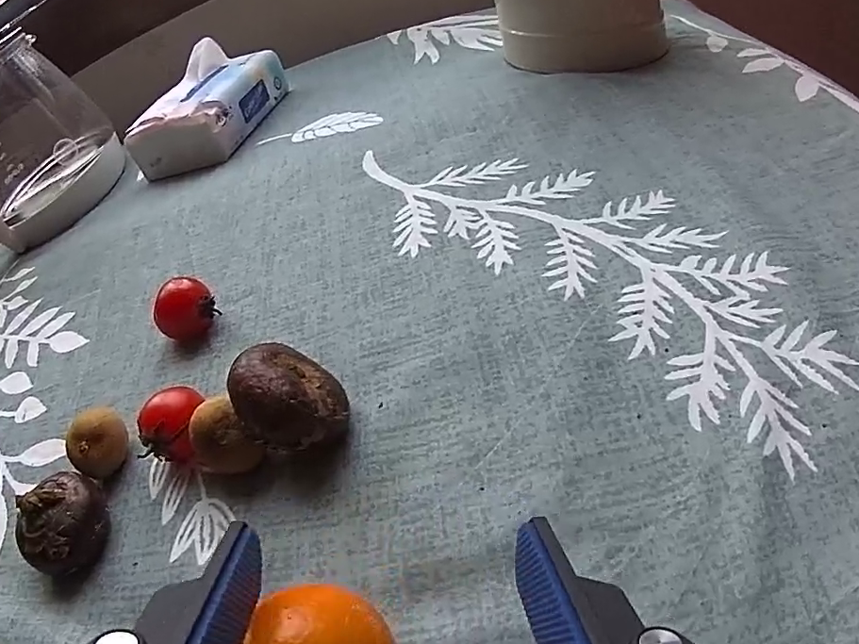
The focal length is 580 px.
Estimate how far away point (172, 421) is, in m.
0.19
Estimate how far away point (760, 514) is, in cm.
12.4
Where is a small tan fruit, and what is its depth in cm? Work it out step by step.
Location: (224, 434)
Edges: (197, 408), (243, 473)
Apparent span = sqrt((243 - 197)**2 + (473 - 408)**2) = 80 px
Real span ~ 2.7 cm
Distance from the camera = focal length * real span / apparent span = 580 * 2.7 / 80 = 19.6 cm
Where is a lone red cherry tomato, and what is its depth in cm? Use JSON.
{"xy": [182, 306], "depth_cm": 24.7}
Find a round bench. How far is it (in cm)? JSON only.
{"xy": [724, 517], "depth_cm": 12.9}
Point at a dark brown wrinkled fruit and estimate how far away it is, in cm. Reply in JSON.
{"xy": [288, 396], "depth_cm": 16.8}
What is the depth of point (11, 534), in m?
0.21
